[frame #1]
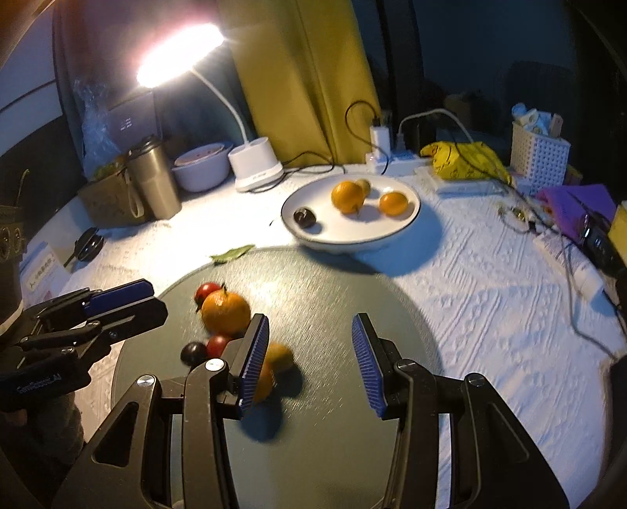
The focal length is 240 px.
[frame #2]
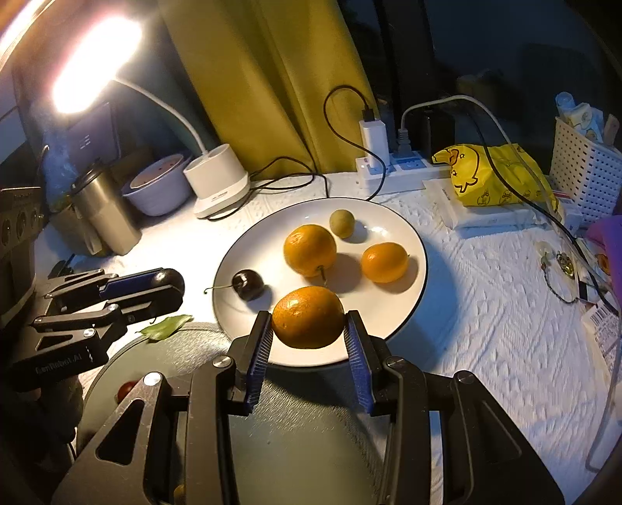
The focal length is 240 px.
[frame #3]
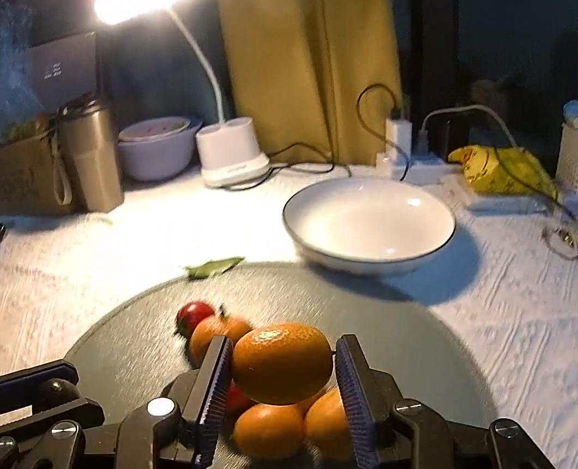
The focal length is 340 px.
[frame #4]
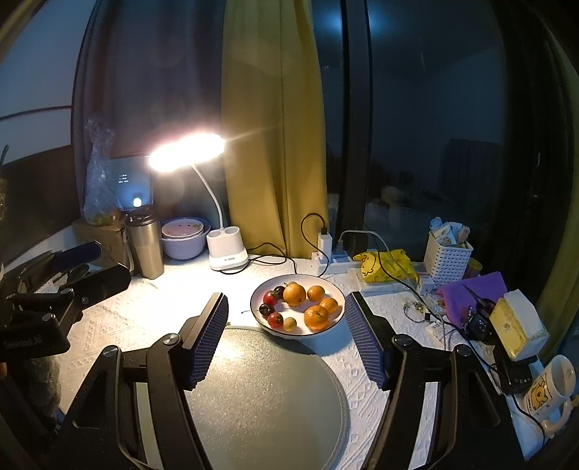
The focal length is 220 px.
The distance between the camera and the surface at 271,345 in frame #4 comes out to 336 millimeters.
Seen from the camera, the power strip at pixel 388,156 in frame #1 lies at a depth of 399 millimeters.
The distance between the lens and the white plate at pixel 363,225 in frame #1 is 292 millimeters.
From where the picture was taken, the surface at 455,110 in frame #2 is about 220 millimeters away.
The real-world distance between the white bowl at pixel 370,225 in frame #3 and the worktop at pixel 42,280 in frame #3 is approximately 375 millimeters.
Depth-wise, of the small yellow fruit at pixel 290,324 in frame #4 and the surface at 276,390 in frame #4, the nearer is the surface at 276,390 in frame #4.
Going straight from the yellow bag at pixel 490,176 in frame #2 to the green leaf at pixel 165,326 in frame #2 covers 351 millimeters.
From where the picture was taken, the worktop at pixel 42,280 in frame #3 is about 307 millimeters away.
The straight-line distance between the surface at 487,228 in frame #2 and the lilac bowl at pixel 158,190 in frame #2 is 465 millimeters.
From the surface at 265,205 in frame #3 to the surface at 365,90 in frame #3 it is 226 millimeters.
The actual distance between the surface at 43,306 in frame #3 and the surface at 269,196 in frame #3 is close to 308 millimeters.
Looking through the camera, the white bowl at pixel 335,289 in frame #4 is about 440 millimeters away.
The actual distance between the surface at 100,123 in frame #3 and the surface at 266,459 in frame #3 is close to 423 millimeters.
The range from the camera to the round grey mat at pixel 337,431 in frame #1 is 131 millimeters.
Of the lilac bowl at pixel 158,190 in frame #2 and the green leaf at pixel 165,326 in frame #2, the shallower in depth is the green leaf.
